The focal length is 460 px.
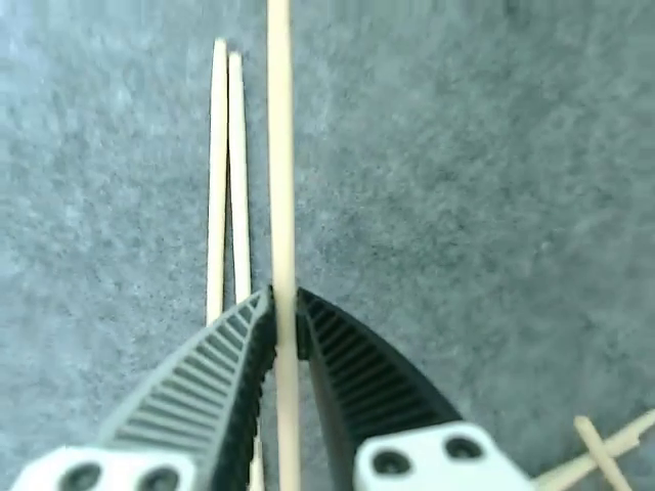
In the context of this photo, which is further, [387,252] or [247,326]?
[387,252]

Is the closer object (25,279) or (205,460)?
(205,460)

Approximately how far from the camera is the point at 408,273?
0.187m

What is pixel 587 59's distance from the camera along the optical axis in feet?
0.569

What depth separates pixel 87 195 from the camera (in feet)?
0.616

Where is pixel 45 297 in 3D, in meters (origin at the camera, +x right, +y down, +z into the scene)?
(-0.112, 0.022, 0.191)

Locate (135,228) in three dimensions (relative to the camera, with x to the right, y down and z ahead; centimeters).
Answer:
(-7.4, -0.6, 18.8)

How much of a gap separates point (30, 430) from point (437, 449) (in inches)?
7.71

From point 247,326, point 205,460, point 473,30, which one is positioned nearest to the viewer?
point 205,460

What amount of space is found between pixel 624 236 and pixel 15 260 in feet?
0.798

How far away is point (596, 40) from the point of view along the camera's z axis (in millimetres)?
172

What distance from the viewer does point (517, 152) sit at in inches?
7.07

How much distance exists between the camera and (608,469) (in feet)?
0.604

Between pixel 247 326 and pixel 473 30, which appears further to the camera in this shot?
pixel 473 30

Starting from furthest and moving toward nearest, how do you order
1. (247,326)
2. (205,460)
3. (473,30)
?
(473,30) → (247,326) → (205,460)

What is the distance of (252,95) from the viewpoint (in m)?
0.179

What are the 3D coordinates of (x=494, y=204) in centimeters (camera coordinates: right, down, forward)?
(6.9, -1.5, 18.2)

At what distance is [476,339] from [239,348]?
0.116 m

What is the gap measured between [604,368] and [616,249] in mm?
49

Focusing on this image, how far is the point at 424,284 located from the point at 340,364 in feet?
0.309

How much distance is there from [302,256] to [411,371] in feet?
0.318

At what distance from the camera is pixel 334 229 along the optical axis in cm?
18.5

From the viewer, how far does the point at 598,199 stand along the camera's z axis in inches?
7.12
